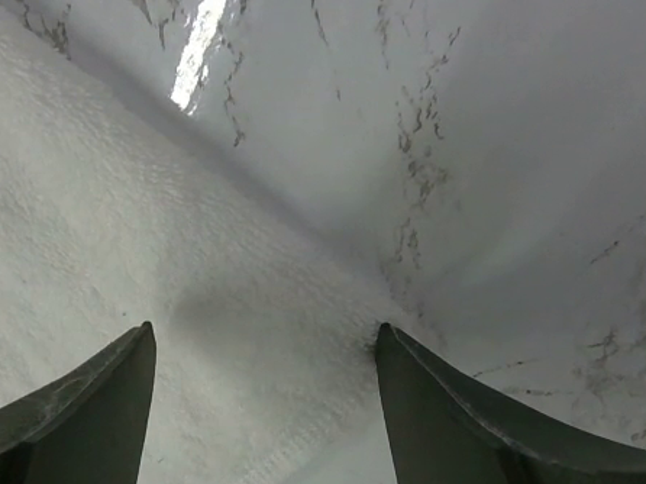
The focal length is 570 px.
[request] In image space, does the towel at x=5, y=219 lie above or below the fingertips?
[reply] In the image, the towel at x=5, y=219 is above the fingertips.
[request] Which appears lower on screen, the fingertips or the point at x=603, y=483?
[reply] In the photo, the point at x=603, y=483 appears lower than the fingertips.
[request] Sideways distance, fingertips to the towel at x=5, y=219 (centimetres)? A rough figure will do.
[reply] Best guess: 8 centimetres to the left.
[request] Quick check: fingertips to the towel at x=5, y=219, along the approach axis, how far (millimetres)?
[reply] Something like 41 millimetres.
